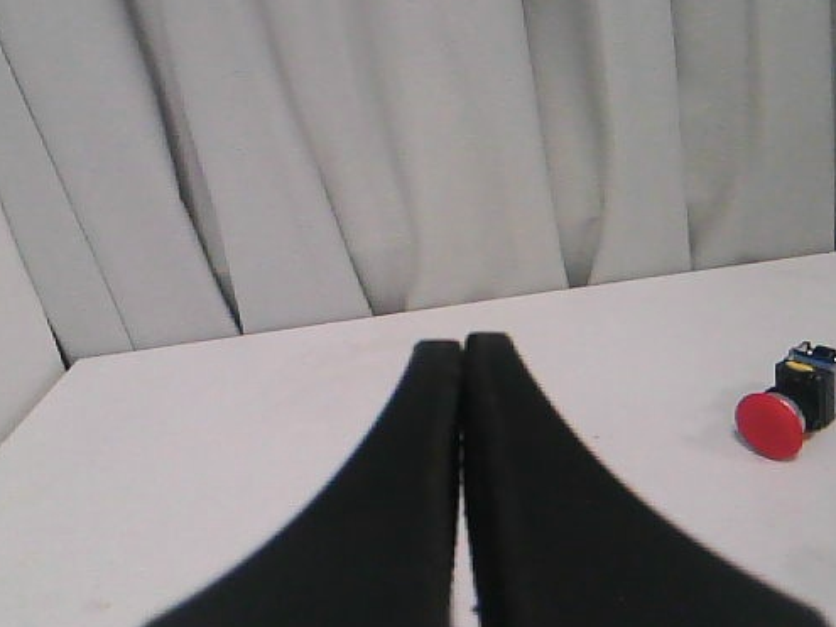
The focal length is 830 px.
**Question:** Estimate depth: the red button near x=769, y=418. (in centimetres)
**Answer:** 47.4 centimetres or so.

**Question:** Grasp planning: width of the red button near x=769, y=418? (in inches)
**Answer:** Probably around 1.5 inches.

